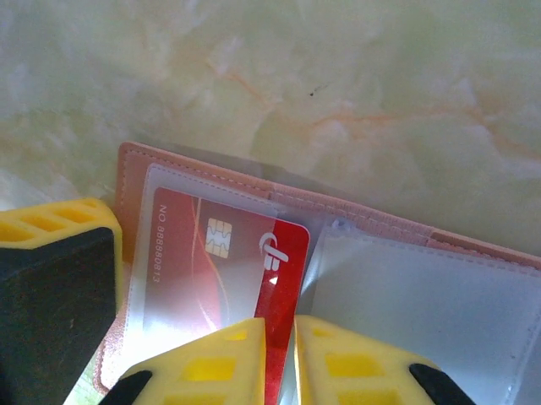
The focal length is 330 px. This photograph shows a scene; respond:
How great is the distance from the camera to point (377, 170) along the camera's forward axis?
89 millimetres

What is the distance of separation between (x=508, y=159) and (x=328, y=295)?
0.059 m

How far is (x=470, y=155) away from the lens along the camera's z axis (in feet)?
0.267

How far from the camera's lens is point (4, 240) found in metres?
0.075

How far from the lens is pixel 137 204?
0.119 m

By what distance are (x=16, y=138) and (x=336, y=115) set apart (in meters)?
0.132

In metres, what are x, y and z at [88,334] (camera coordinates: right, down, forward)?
(-0.055, 0.039, 0.097)

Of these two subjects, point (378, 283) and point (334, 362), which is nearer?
point (334, 362)

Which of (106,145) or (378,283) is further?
(106,145)

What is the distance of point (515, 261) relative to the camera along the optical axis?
8.2 centimetres

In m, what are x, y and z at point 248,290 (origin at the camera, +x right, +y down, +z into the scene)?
(-0.008, 0.029, 0.108)

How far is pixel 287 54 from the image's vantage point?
0.304 feet

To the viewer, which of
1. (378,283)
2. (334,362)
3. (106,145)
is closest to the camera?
(334,362)

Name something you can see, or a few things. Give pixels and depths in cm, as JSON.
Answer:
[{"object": "red credit card", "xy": [211, 253], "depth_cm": 11.0}]

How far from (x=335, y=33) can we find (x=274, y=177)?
4.3cm

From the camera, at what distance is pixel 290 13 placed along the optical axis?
0.297 ft

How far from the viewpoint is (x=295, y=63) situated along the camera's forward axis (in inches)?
3.63

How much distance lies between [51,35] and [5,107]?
0.130 ft
